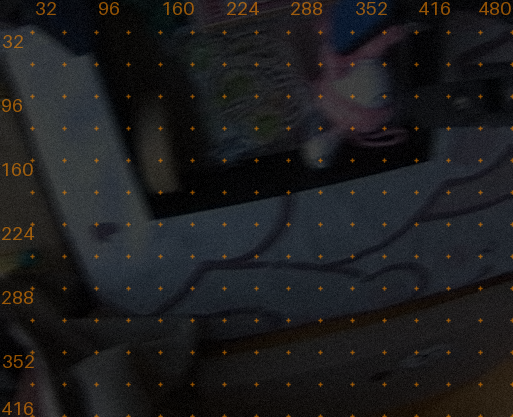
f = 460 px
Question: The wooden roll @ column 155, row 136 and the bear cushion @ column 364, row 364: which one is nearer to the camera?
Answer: Going with the wooden roll.

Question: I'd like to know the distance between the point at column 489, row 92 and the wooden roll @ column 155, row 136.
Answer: I'd say 18.6 cm.

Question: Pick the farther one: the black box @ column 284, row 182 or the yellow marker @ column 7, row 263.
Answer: It's the yellow marker.

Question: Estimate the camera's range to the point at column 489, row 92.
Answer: It's 12.7 cm away.

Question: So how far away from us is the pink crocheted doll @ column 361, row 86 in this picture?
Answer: Looks like 27.4 cm.

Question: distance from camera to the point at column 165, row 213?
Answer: Around 29.4 cm.

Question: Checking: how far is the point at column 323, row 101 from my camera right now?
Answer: Depth: 28.9 cm.

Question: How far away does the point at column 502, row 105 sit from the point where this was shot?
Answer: It's roughly 12.3 cm from the lens.

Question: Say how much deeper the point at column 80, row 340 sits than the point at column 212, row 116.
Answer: The gap is 15.1 cm.

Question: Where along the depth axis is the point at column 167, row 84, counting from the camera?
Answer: Roughly 27.9 cm.

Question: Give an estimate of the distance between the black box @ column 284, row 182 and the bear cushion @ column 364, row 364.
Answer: ~30.0 cm

